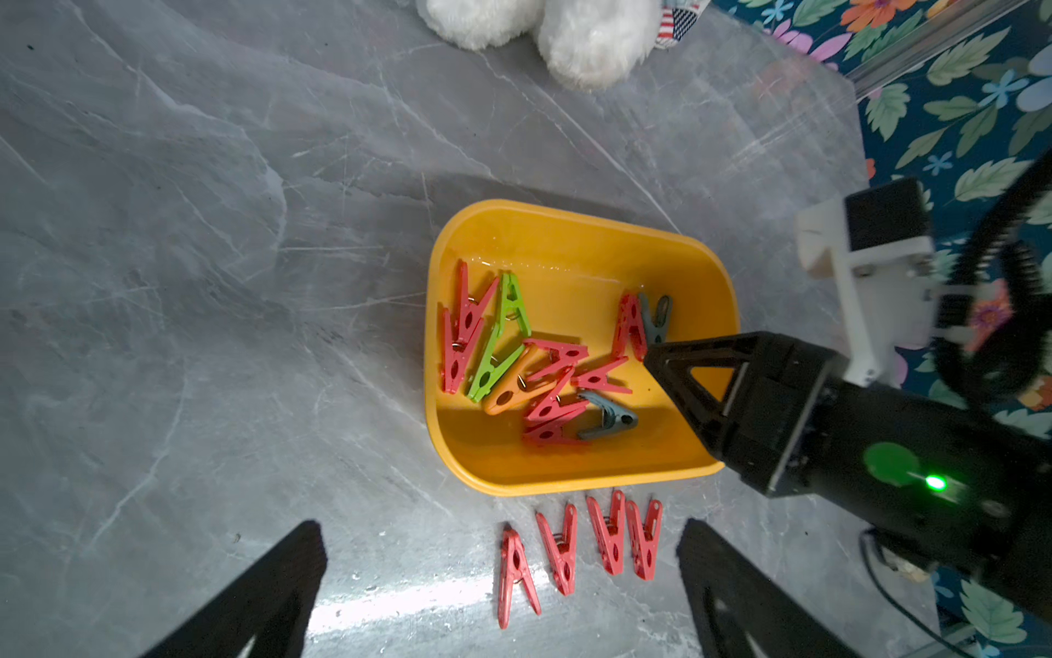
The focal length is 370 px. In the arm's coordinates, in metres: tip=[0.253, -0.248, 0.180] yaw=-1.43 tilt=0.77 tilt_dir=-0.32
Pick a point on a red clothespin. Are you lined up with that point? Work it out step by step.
Red clothespin: pixel (513, 554)
Where the gripper would land if lowered straight down: (411, 462)
Offset right in the picture ≈ 0.070 m
Offset up in the picture ≈ -0.058 m
Picture right, in the arm's axes = (cos(yaw), sin(yaw)) = (cos(-1.43), sin(-1.43)) = (0.140, -0.990)
Picture up, in the arm's axes = (-sin(yaw), cos(yaw)) = (0.990, 0.140)
Move = offset right × picture right + offset up × picture up = 0.070 × (0.140, -0.990) + (-0.058) × (0.990, 0.140) = (-0.048, -0.077) m
New position = tip + move = (0.253, -0.248) + (-0.048, -0.077) = (0.205, -0.325) m
Distance to move = √((-0.048)² + (-0.077)²) = 0.091 m
Lined up (within 0.02 m)? 0.091 ≥ 0.02, so no
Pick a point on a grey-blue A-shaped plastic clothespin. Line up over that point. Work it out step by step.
Grey-blue A-shaped plastic clothespin: pixel (619, 419)
Where the gripper would land if lowered straight down: (411, 462)
Offset right in the picture ≈ 0.160 m
Offset up in the picture ≈ 0.025 m
Picture right, in the arm's axes = (cos(yaw), sin(yaw)) = (cos(-1.43), sin(-1.43)) = (0.140, -0.990)
Picture up, in the arm's axes = (-sin(yaw), cos(yaw)) = (0.990, 0.140)
Move = offset right × picture right + offset up × picture up = 0.160 × (0.140, -0.990) + 0.025 × (0.990, 0.140) = (0.047, -0.155) m
New position = tip + move = (0.253, -0.248) + (0.047, -0.155) = (0.300, -0.403) m
Distance to move = √(0.047² + (-0.155)²) = 0.162 m
Lined up before moving (within 0.02 m)? 0.162 ≥ 0.02, so no
